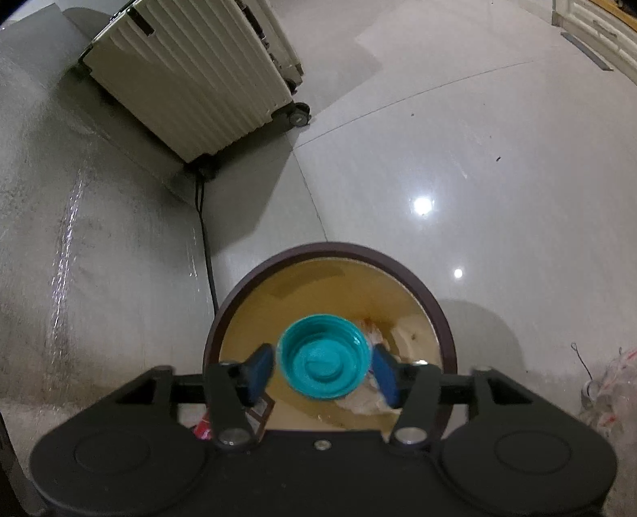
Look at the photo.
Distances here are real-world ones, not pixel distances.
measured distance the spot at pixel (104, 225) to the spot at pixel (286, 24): 137.4 centimeters.
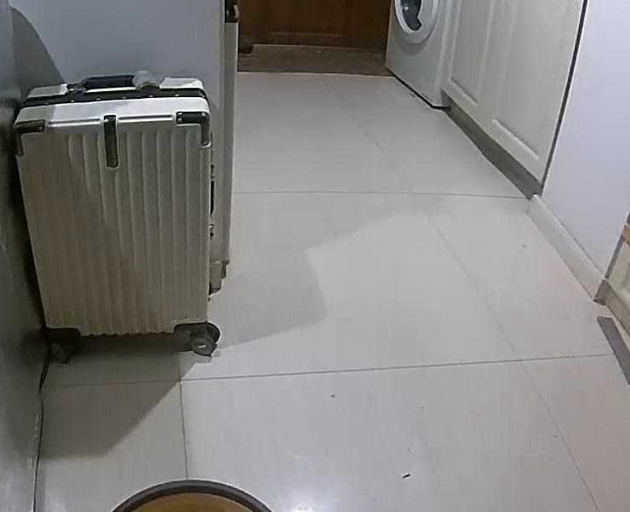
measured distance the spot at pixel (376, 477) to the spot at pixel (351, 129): 162.5 centimeters.
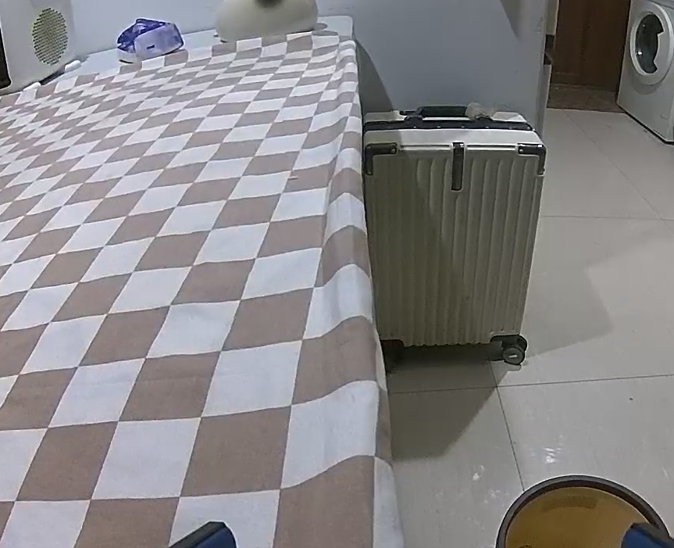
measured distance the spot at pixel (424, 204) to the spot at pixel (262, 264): 80.8 centimeters.
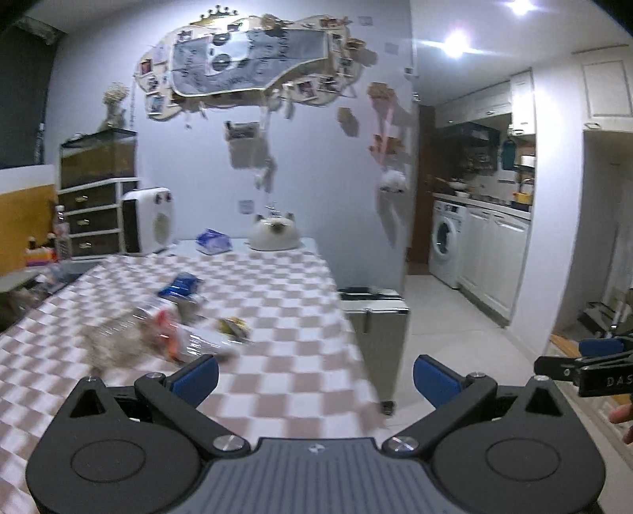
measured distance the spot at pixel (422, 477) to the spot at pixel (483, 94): 293.7 centimeters.
